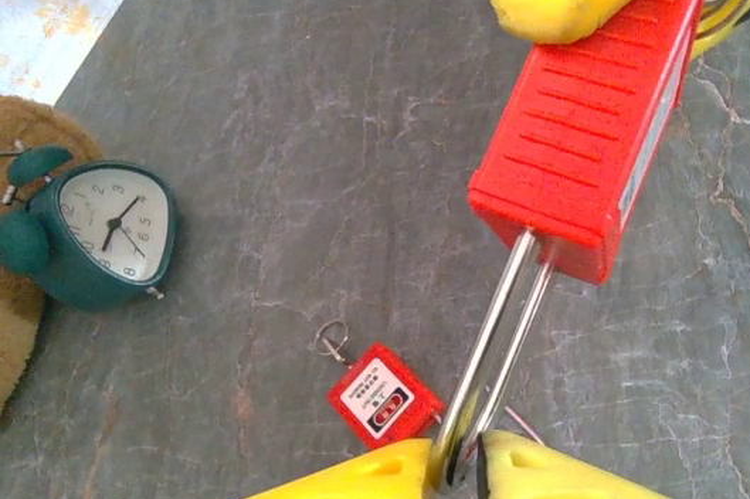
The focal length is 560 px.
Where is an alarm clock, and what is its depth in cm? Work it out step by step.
Position in the image: (92, 234)
Opposite edges: (68, 305), (102, 160)
Size in pixels = √((102 - 68)² + (305 - 160)²) = 149 px
Actual size ≈ 9.1 cm
Depth = focal length × actual size / size in pixels = 560 × 9.1 / 149 = 34.2 cm
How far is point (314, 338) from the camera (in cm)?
31.7
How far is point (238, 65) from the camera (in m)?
0.44
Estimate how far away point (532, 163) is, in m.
0.08
